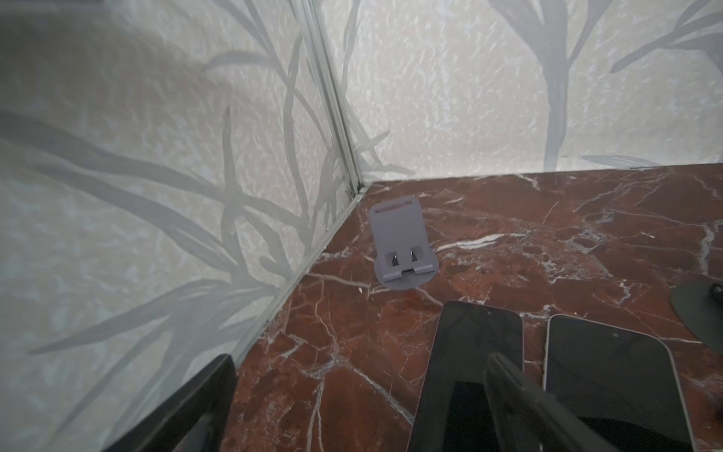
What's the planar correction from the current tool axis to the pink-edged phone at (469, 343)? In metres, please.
Right by 0.100 metres, then down by 0.104 metres
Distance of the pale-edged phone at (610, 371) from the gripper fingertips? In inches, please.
8.3 inches
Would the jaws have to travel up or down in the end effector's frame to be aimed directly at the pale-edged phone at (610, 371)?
Down
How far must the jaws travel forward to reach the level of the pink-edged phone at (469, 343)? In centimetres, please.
9.7 centimetres
